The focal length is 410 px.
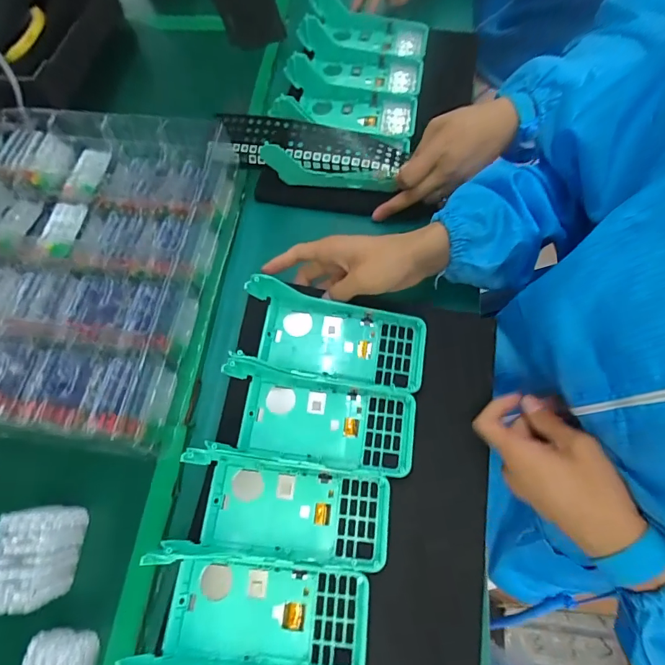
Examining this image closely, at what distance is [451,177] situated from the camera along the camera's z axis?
440 mm

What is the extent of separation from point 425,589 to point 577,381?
0.212 m

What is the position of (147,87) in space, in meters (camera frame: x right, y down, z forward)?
(-0.339, -0.451, 0.753)

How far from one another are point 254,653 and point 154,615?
0.300 ft

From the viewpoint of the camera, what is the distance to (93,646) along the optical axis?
1.048ft

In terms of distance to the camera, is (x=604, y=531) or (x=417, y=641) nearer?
(x=604, y=531)

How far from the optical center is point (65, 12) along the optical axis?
0.633 metres

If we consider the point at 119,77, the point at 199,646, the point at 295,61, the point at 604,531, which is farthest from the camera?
the point at 119,77

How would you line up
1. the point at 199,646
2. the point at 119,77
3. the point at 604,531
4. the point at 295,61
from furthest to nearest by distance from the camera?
the point at 119,77, the point at 295,61, the point at 199,646, the point at 604,531

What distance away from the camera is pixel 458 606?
333mm

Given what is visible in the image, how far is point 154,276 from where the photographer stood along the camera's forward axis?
1.335ft

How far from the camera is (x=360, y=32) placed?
60.0 cm

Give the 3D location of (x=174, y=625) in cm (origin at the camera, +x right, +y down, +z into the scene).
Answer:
(-12.4, 23.0, 32.2)

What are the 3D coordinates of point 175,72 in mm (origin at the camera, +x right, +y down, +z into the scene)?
(-275, -455, 718)

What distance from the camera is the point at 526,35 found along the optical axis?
31.32 inches

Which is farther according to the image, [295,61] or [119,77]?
[119,77]

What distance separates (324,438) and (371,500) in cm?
6.6

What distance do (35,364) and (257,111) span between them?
46.1 cm

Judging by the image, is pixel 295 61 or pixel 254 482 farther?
pixel 295 61

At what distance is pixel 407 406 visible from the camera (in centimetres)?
37.4

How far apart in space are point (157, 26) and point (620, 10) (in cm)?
63.5

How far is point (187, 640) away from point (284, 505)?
0.396 ft

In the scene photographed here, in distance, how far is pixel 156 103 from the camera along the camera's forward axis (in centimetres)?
78.8
